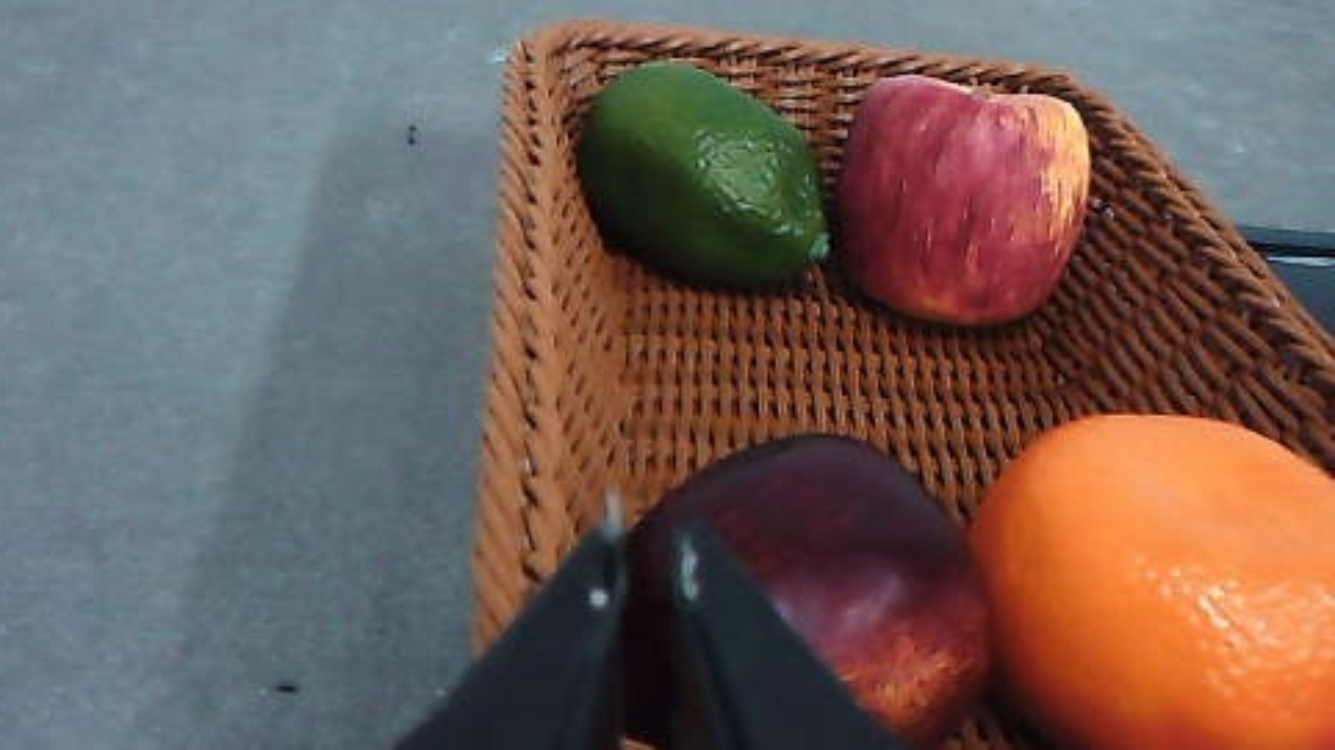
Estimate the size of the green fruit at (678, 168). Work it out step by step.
Actual size: about 8.0 cm
Opposite edges: (588, 118), (826, 250)
Apparent size = sqrt((826 - 588)^2 + (250 - 118)^2) = 272 px
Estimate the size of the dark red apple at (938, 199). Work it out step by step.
Actual size: about 6.7 cm
Opposite edges: (837, 184), (1080, 221)
Apparent size = sqrt((1080 - 837)^2 + (221 - 184)^2) = 246 px
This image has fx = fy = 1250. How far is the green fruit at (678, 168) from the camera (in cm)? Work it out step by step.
Distance from the camera = focal length * actual size / apparent size = 1250 * 8.0 / 272 = 36.8 cm
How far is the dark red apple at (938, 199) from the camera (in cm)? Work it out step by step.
Distance from the camera = focal length * actual size / apparent size = 1250 * 6.7 / 246 = 34.0 cm
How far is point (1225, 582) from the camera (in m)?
0.21
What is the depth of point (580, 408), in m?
0.26
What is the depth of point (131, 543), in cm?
27.9
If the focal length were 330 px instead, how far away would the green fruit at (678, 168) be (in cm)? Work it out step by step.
Distance from the camera = focal length * actual size / apparent size = 330 * 8.0 / 272 = 9.7 cm
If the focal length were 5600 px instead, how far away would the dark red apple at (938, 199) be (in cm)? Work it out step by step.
Distance from the camera = focal length * actual size / apparent size = 5600 * 6.7 / 246 = 152.5 cm
